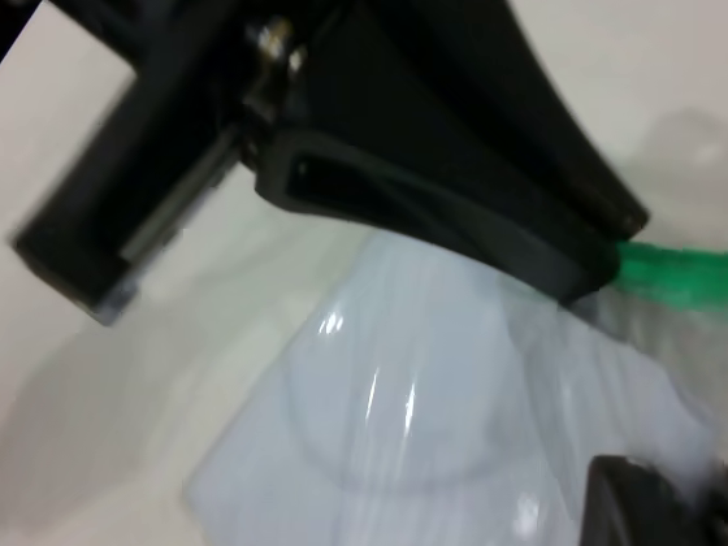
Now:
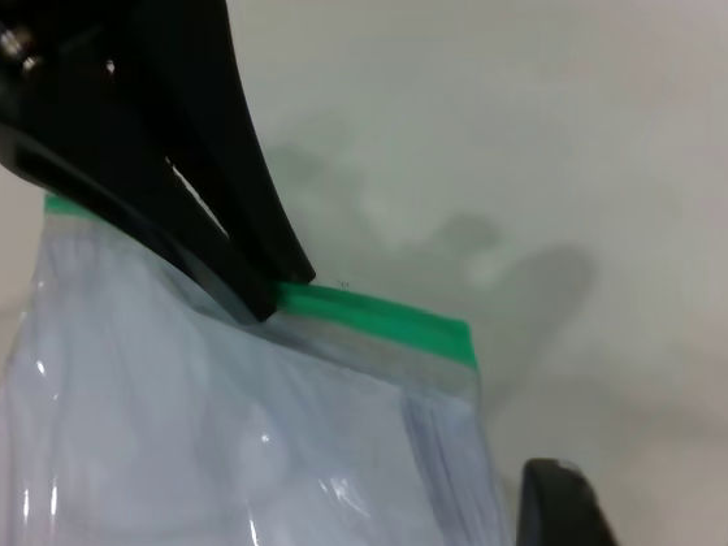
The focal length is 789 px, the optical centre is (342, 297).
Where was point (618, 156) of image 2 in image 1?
out of view
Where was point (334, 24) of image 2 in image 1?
out of view
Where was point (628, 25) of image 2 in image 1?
out of view
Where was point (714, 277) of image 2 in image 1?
out of view
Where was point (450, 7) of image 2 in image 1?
out of view
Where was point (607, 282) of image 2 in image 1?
out of view
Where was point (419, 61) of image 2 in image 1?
out of view
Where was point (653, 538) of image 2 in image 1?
out of view
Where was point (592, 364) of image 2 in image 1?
out of view
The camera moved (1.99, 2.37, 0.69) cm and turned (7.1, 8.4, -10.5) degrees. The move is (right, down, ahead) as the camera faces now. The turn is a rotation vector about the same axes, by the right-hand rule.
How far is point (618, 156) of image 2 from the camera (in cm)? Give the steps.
Match in image 1: out of view, so can't triangulate
Estimated depth ~ 32.8 cm
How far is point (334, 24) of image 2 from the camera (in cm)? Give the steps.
Match in image 1: out of view, so can't triangulate
Estimated depth ~ 45.8 cm
